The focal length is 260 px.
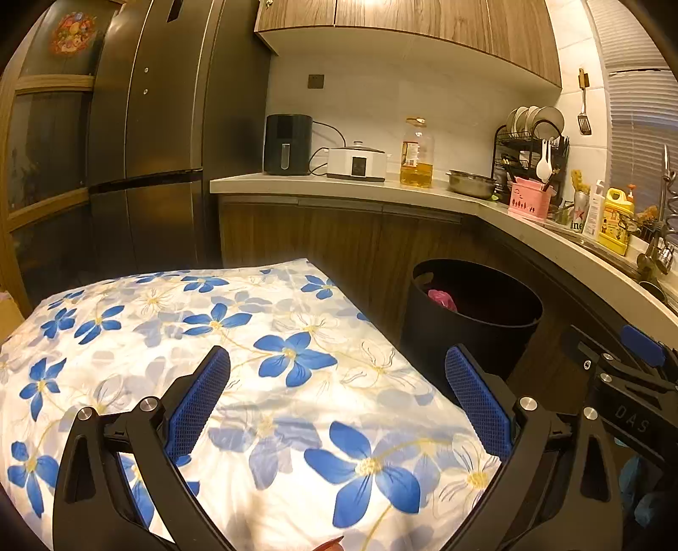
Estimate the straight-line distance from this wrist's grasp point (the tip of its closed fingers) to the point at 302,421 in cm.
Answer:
13.8

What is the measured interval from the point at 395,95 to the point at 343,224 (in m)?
0.882

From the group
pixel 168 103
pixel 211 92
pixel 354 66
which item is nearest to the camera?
pixel 168 103

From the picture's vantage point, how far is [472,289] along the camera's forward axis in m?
0.462

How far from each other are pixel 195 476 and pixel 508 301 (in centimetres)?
52.1

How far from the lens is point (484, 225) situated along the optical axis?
2.589 feet

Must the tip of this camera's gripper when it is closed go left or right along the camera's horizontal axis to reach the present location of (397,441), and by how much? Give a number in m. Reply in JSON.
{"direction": "right", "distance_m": 0.055}

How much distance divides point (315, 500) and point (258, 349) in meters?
0.193

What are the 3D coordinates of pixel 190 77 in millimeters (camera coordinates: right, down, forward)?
(-491, -671, 578)

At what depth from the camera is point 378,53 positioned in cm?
103.5

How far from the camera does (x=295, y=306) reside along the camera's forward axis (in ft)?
1.401

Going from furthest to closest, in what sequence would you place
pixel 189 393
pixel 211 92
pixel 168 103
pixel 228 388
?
pixel 211 92, pixel 168 103, pixel 228 388, pixel 189 393

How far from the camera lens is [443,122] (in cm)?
117.3

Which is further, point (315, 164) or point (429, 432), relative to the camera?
point (315, 164)

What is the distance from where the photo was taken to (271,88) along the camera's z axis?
1158 mm

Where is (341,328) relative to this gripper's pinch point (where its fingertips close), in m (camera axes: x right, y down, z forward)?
(0.007, 0.040, 0.248)

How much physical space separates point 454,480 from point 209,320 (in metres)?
0.360

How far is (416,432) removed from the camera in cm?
21.0

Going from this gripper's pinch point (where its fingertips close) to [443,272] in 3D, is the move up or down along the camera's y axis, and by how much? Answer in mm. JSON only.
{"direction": "up", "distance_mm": 45}

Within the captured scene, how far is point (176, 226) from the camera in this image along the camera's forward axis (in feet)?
2.659

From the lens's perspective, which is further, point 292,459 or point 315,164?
point 315,164

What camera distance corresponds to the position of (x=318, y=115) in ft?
3.991

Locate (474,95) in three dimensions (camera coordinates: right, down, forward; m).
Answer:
(0.782, -1.037, 1.071)

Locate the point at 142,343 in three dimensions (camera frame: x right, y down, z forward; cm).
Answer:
(-26.0, 8.8, 27.0)

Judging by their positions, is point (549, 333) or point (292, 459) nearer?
point (292, 459)

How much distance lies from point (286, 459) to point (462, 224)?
91.4 centimetres

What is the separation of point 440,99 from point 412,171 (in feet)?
1.773
